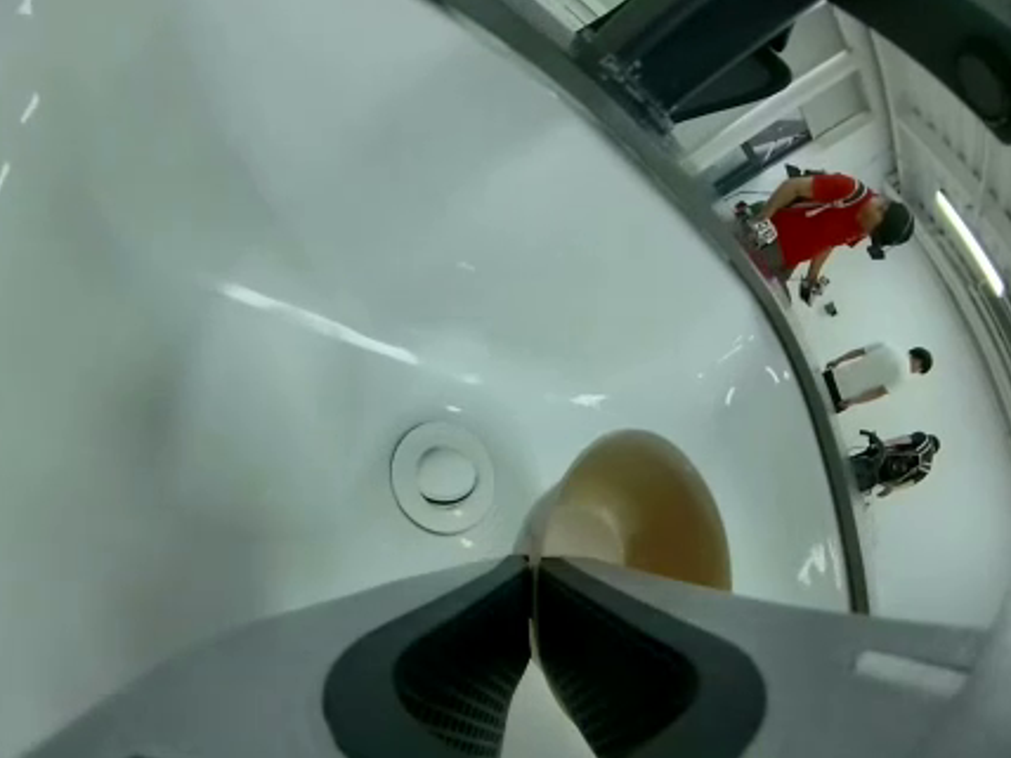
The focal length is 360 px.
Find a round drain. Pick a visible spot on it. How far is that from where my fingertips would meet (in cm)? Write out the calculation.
Where the fingertips would meet: pixel (556, 543), depth ≈ 11.0 cm
Round drain: pixel (440, 468), depth ≈ 17.3 cm
Ahead = object depth - fingertip depth = 17.3 - 11.0 = 6.3 cm
Right of the fingertips ≈ -5.4 cm
Down from the fingertips ≈ -0.9 cm
Distance = √(ahead² + right² + down²) = √(6.3² + (-5.4)² + (-0.9)²) = 8.3 cm
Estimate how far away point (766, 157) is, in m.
3.243
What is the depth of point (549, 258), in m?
0.159
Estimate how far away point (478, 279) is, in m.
0.158
